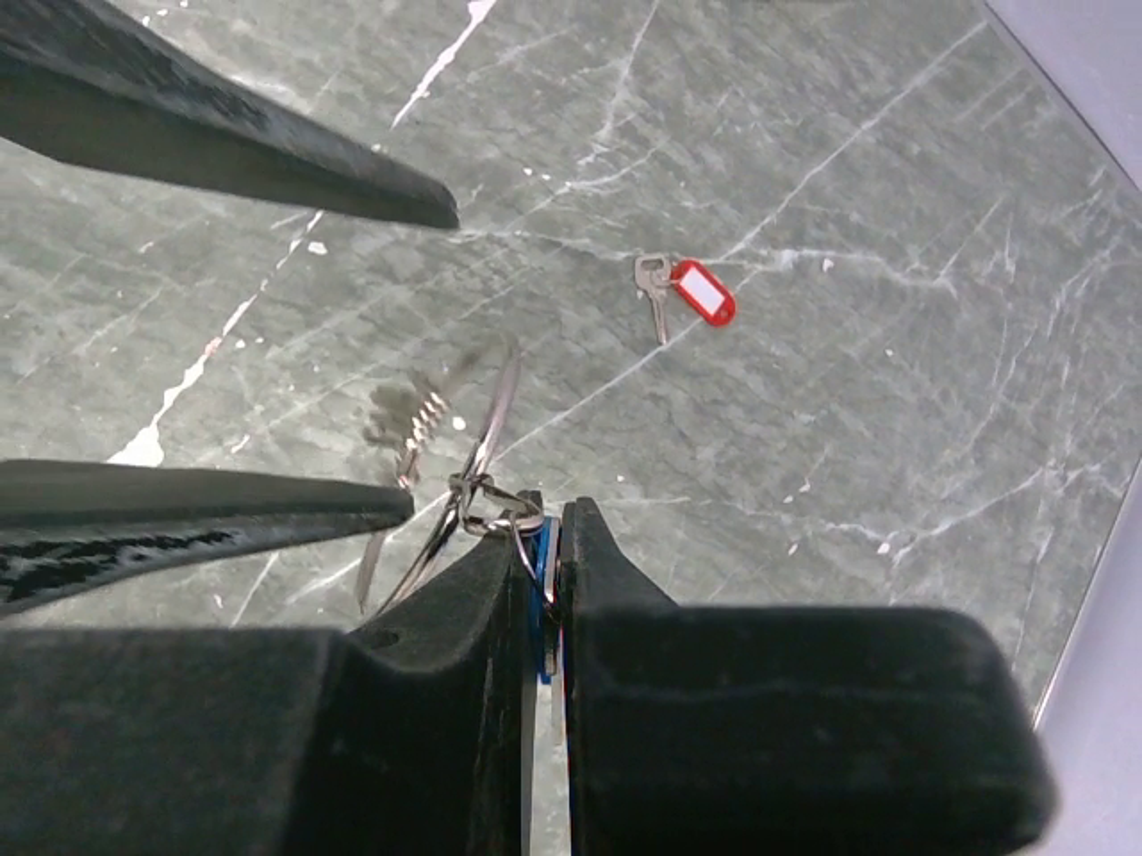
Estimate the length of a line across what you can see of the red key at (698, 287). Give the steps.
Actual size ≈ 4.8 cm
Edge pixels: (676, 265), (730, 319)
Apparent size = sqrt((730 - 676)^2 + (319 - 265)^2) = 76 px
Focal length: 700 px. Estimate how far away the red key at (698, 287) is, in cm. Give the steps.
Depth = focal length * actual size / apparent size = 700 * 4.8 / 76 = 44.2 cm
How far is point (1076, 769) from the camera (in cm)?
53.2
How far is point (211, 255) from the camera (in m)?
0.330
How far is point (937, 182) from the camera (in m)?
0.501
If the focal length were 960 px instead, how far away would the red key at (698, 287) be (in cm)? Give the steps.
Depth = focal length * actual size / apparent size = 960 * 4.8 / 76 = 60.6 cm
